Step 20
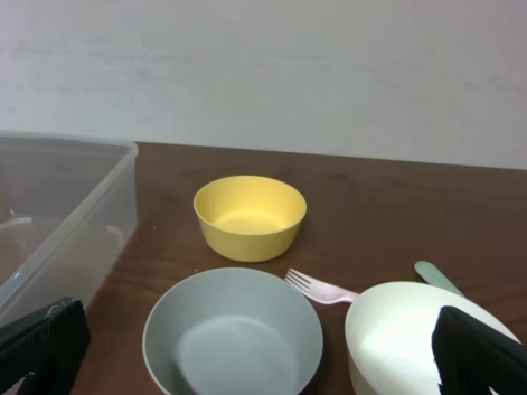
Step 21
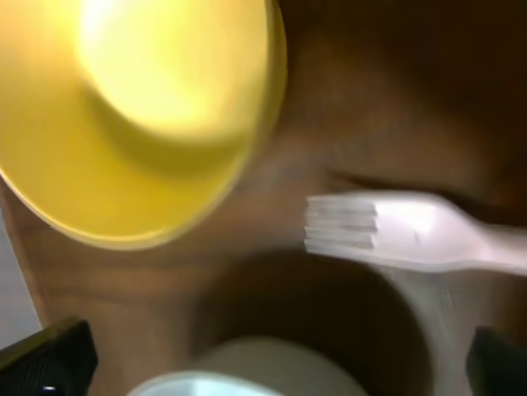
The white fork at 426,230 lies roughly 7 cm from the fingertips.
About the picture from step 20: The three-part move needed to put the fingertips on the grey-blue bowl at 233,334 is 2 cm to the left, 15 cm down and 15 cm forward.
